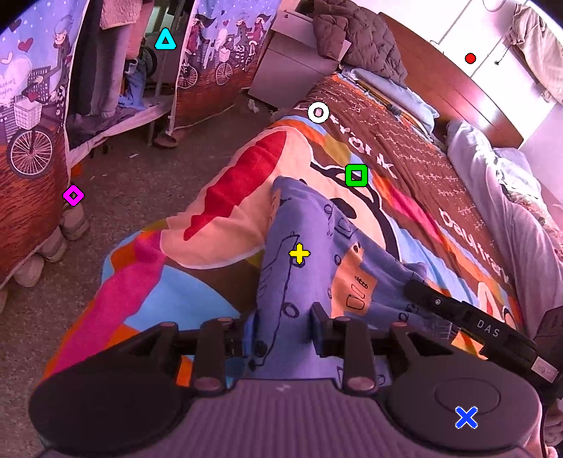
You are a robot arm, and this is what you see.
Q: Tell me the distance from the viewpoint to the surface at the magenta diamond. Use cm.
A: 51.5 cm
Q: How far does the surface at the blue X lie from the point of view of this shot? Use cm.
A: 3.9 cm
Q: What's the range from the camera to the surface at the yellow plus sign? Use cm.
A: 17.0 cm
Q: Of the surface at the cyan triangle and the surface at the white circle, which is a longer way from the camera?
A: the surface at the cyan triangle
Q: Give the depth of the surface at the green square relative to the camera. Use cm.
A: 45.9 cm
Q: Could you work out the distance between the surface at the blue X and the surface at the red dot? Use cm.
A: 217.7 cm
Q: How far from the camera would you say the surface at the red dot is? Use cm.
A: 114.2 cm
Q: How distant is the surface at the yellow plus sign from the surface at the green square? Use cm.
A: 34.1 cm
